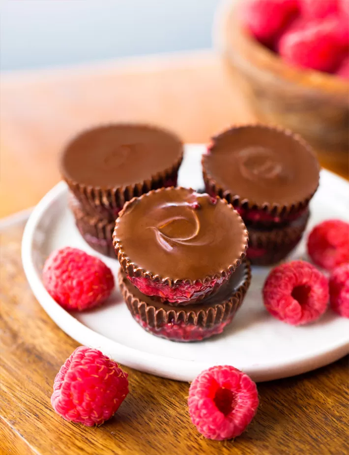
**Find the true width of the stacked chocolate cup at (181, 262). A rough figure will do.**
around 42 millimetres

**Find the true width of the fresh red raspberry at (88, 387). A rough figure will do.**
around 23 millimetres

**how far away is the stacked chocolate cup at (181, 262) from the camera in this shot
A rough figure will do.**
around 256 millimetres

